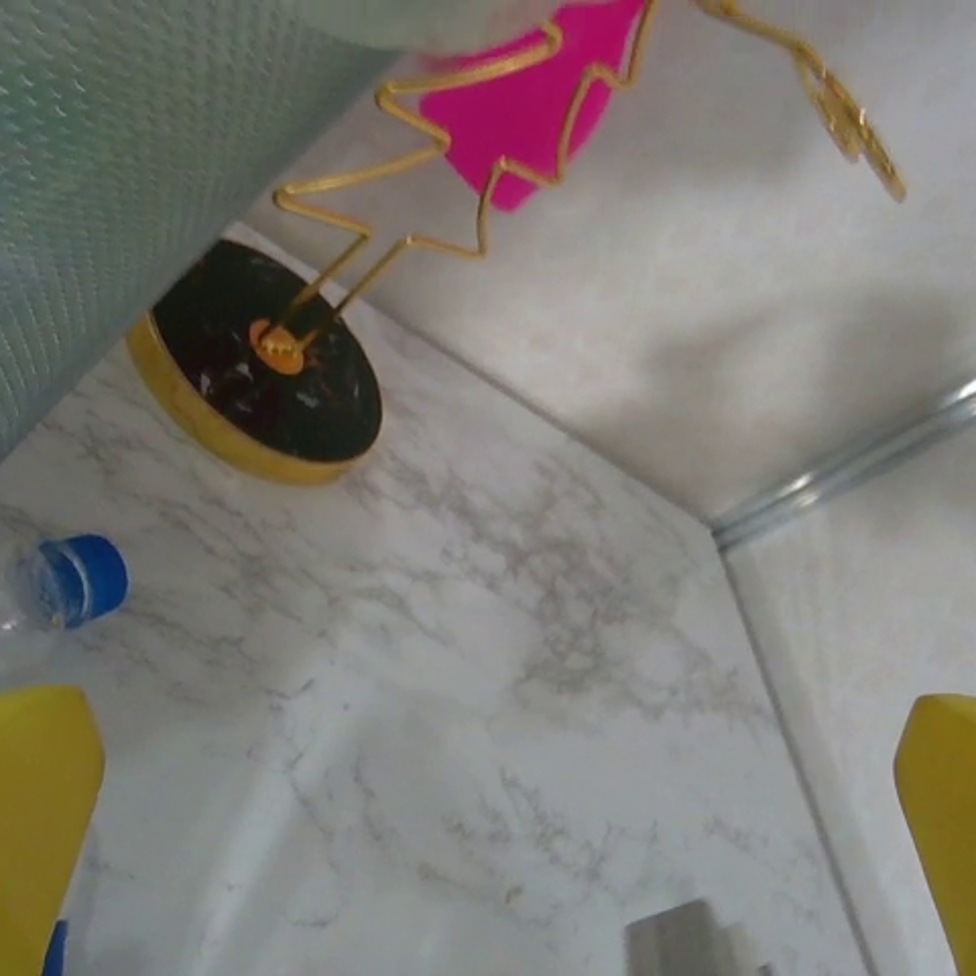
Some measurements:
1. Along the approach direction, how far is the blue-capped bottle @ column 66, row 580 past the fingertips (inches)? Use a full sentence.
In the pointing direction, the distance still to close between the jaws and the blue-capped bottle @ column 66, row 580 is 5.7 in.
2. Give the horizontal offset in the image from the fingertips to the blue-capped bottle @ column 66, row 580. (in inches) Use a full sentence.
Measured left/right from the fingertips, the blue-capped bottle @ column 66, row 580 sits 5.8 in to the left.
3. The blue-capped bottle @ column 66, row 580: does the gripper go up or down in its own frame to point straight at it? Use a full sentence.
To aim directly at the blue-capped bottle @ column 66, row 580, the end effector must shift, in its own frame, down.
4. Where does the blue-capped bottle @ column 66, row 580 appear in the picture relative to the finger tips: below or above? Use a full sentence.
In the picture, the blue-capped bottle @ column 66, row 580 is above the finger tips.
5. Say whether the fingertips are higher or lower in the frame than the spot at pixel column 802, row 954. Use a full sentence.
The fingertips are higher in the frame.
